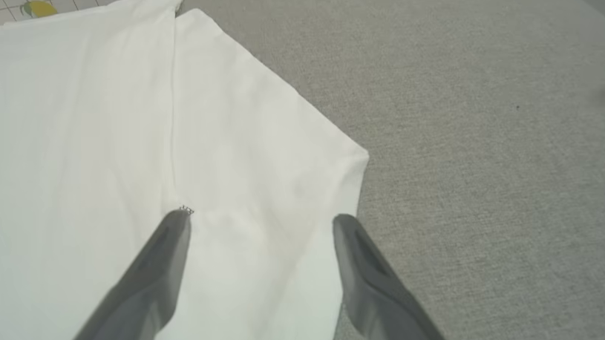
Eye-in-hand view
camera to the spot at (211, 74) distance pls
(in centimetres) Roughly 26.9 centimetres.
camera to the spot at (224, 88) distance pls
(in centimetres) Roughly 25.8 centimetres.
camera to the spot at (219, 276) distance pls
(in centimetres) Roughly 17.4 centimetres.
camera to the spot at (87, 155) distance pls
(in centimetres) Roughly 21.7 centimetres.
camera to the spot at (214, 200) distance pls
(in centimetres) Roughly 19.9 centimetres.
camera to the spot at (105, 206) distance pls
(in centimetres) Roughly 19.4 centimetres.
